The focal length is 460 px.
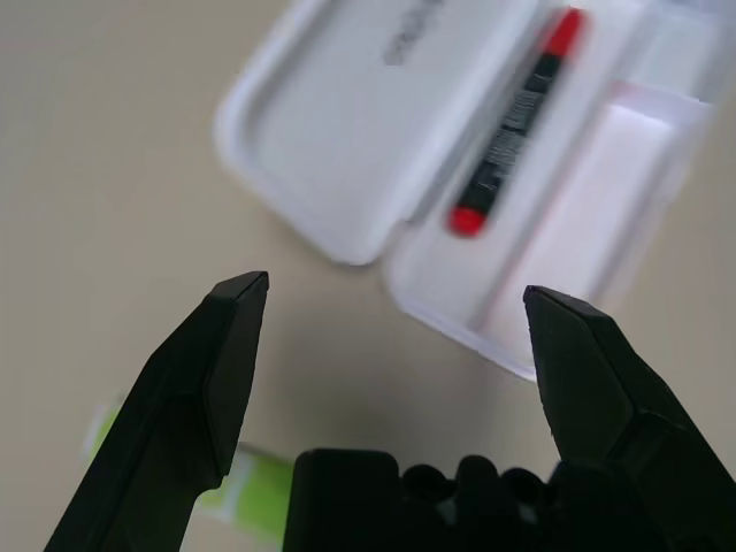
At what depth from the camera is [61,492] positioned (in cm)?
20.1

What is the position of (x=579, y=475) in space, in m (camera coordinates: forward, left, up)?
(0.062, -0.029, -0.027)

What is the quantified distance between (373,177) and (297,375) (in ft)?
0.296

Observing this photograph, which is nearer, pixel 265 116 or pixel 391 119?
pixel 265 116

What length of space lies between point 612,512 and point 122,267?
0.770ft

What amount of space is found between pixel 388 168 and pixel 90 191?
0.563 ft

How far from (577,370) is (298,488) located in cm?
6.4

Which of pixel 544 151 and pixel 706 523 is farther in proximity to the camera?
pixel 544 151

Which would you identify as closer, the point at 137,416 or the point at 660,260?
the point at 137,416

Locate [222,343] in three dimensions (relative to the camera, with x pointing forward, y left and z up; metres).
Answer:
(0.089, 0.028, -0.012)

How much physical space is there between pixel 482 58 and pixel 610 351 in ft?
0.542

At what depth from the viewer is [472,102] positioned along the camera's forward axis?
0.678 ft

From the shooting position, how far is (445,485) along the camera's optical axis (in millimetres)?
62

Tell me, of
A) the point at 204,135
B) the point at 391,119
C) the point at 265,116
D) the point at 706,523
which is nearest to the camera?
the point at 706,523

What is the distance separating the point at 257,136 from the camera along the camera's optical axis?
14.1 centimetres

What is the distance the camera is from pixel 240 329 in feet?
0.332

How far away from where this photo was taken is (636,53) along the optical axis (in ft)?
0.692

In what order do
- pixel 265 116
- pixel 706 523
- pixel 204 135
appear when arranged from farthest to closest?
pixel 204 135, pixel 265 116, pixel 706 523

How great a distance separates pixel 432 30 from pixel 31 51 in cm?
27.0

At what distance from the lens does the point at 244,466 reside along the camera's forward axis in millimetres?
185

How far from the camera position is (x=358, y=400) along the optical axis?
7.52 inches

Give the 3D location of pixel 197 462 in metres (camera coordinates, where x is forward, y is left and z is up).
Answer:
(0.083, 0.031, -0.033)

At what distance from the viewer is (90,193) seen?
247mm
